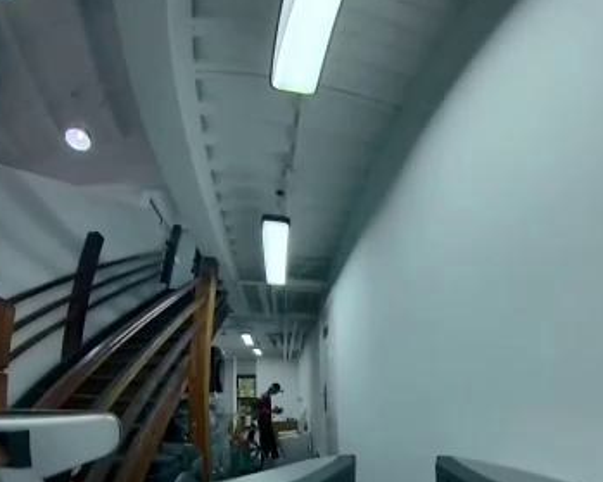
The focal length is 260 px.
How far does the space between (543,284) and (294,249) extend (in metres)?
2.869

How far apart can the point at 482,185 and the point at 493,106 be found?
0.272 m

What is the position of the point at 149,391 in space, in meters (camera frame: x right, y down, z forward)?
(-0.972, 0.804, 1.400)

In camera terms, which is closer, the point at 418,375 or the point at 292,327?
the point at 418,375

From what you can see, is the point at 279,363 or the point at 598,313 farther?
the point at 279,363

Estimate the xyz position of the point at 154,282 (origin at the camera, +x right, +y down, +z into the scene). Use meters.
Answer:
(-2.741, 0.621, 4.900)

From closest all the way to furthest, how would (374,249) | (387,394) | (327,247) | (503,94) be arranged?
(503,94)
(387,394)
(374,249)
(327,247)

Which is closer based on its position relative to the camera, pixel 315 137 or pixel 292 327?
pixel 315 137

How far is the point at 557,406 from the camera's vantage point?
0.264 meters

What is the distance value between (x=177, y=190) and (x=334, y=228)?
1.475 metres

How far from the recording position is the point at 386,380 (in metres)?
1.144

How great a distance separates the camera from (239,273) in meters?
3.780

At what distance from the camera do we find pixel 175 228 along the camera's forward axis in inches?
226.87

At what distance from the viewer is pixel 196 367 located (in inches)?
91.70

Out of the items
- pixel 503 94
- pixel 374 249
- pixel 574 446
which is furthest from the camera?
pixel 374 249

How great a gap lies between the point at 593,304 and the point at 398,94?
1559mm

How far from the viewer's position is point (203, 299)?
101.87 inches

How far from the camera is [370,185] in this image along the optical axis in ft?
6.406

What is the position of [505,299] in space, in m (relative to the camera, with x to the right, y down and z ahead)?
(0.484, 0.117, 0.494)

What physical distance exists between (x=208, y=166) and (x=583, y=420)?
7.938ft

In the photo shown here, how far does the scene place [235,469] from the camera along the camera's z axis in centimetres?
294.3

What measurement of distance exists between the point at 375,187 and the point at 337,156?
37.9cm

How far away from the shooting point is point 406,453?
788 mm
